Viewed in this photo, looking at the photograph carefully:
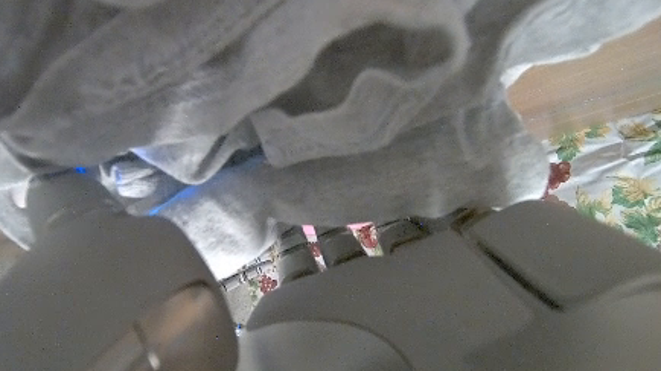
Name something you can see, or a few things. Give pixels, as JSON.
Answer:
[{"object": "bunched shirt", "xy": [264, 44]}]

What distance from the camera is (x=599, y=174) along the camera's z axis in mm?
552

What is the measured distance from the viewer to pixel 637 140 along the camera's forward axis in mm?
528

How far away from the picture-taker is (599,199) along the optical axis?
21.73 inches

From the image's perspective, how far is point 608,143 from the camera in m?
0.547

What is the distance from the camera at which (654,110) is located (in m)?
0.488

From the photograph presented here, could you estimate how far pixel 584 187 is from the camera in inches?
22.19
